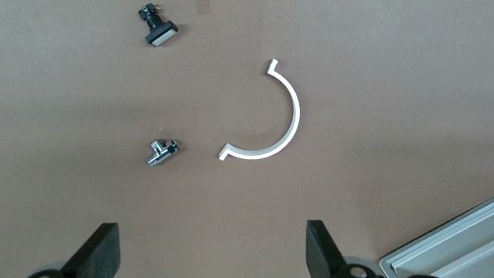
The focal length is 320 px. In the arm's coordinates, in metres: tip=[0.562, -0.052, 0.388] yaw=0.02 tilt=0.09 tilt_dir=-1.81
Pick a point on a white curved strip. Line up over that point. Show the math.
White curved strip: at (247, 154)
Spot straight below the gripper: (233, 104)
Offset right in the picture ≈ 0.021 m
Offset up in the picture ≈ -0.089 m
Picture right, in the arm's axes = (cos(yaw), sin(yaw)) = (cos(0.02), sin(0.02)) = (1.000, 0.020)
Picture up, in the arm's axes = (-sin(yaw), cos(yaw)) = (-0.020, 1.000)
Move = offset right × picture right + offset up × picture up = 0.021 × (1.000, 0.020) + (-0.089) × (-0.020, 1.000) = (0.023, -0.089) m
New position = tip + move = (0.562, -0.052) + (0.023, -0.089) = (0.585, -0.141) m
Distance to move = √(0.023² + (-0.089)²) = 0.092 m
Lined up before the move (within 0.02 m)? 0.092 ≥ 0.02, so no
